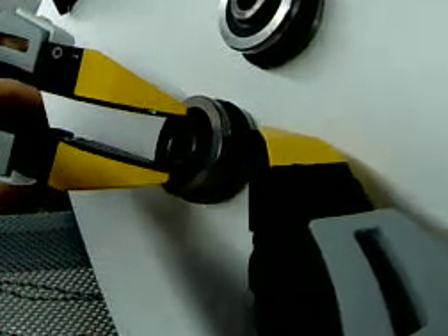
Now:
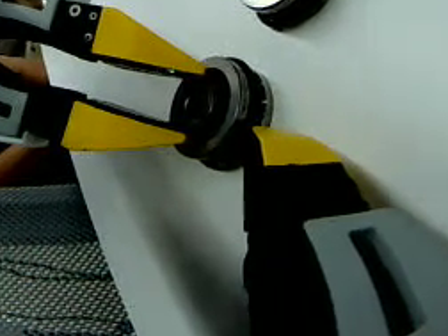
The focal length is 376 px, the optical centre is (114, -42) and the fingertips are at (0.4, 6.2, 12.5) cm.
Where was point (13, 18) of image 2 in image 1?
out of view
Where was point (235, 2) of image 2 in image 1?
[218, 42]
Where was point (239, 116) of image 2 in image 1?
[222, 154]
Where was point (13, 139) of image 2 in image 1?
[1, 178]
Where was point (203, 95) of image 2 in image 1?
[186, 135]
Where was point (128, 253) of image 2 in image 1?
[120, 278]
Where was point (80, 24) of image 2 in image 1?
[63, 65]
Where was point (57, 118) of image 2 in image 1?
[44, 158]
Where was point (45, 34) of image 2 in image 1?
[30, 76]
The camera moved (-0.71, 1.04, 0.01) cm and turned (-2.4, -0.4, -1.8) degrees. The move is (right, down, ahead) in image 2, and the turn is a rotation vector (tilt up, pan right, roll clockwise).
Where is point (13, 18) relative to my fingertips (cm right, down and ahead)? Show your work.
In image 1: out of view, so can't triangulate
Depth by eye ≈ 16.6 cm
Right of the camera = (x - centre x) · depth / focal length = (13 - 114) · 16.6 / 376 = -4.5 cm
Down from the camera = (y - centre y) · depth / focal length = (18 - (-42)) · 16.6 / 376 = 2.6 cm
From the fingertips = (right, down, depth) - fingertips = (-4.5, 2.6, 16.6) - (0.4, 6.2, 12.5) = (-4.9, -3.6, 4.1) cm
Between the fingers? no
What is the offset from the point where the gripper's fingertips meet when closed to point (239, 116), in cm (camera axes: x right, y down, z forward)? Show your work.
In image 1: (222, 154)
Lens distortion: too large to triangulate
Depth by eye ≈ 11.5 cm
Right of the camera ≈ 4.3 cm
Down from the camera ≈ 5.4 cm
From the fingertips = (right, down, depth) - fingertips = (4.3, 5.4, 11.5) - (0.4, 6.2, 12.5) = (3.9, -0.8, -1.0) cm
Between the fingers? maybe
